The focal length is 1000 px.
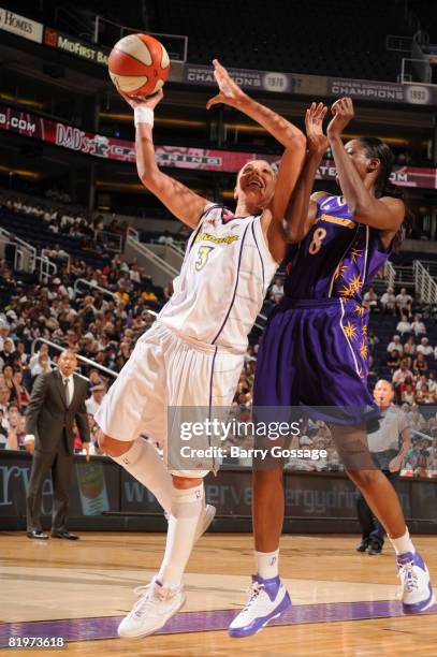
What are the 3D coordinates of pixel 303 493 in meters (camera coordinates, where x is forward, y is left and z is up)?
(14.14, -1.20, -2.33)

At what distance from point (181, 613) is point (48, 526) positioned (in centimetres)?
685

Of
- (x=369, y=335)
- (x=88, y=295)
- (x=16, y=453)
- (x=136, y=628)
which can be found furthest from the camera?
(x=369, y=335)

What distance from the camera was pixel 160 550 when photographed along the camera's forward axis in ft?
32.6

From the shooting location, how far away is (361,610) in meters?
5.52

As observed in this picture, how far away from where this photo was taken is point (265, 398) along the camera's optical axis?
4.50 meters

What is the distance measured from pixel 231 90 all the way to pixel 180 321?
1.09 meters

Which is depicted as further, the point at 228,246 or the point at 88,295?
the point at 88,295

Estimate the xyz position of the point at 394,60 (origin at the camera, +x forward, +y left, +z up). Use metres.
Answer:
(36.44, -6.42, 9.76)

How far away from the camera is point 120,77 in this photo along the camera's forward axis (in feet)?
15.8

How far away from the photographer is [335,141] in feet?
14.6

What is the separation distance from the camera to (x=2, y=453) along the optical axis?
11398 millimetres

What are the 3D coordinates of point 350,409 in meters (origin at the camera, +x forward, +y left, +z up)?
(4.48, -0.59, -0.36)

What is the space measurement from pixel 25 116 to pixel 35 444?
20933 millimetres

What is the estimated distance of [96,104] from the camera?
34.2 m

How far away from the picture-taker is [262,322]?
83.1 ft

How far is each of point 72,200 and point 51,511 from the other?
76.8 feet

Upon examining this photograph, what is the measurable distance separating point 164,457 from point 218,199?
104 ft

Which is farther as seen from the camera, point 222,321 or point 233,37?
point 233,37

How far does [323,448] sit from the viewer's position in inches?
386

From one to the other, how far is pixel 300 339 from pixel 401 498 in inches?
413

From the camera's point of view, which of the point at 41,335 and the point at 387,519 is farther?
the point at 41,335

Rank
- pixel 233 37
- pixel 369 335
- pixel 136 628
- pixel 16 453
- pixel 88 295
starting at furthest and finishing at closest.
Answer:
1. pixel 233 37
2. pixel 369 335
3. pixel 88 295
4. pixel 16 453
5. pixel 136 628
